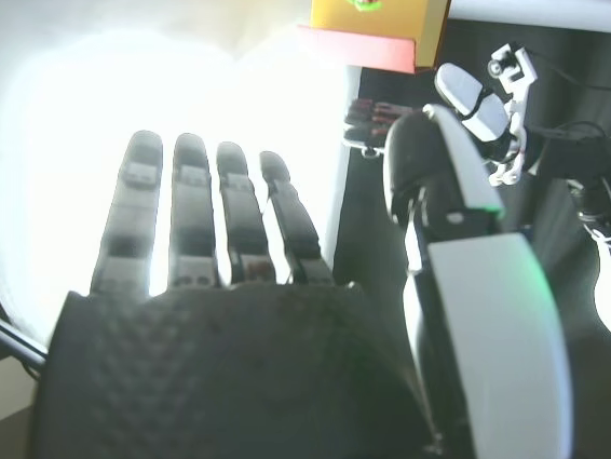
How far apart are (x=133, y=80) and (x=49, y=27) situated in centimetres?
10.6

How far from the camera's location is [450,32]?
41.83 inches

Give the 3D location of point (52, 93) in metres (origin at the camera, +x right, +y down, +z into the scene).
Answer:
(-0.293, -0.157, 0.427)

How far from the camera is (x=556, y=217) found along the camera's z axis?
3.167ft

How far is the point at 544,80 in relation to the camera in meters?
0.94

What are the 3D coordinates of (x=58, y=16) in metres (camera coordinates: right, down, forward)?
(-0.266, -0.229, 0.399)

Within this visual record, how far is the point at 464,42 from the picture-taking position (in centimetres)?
104.8

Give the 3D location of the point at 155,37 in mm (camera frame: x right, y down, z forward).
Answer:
(-195, -250, 485)

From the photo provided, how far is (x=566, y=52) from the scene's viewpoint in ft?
2.96

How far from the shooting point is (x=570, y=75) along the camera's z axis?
897 mm

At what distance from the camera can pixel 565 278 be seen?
98.2 centimetres

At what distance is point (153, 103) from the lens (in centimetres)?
52.5

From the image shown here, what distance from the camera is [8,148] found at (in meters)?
0.42
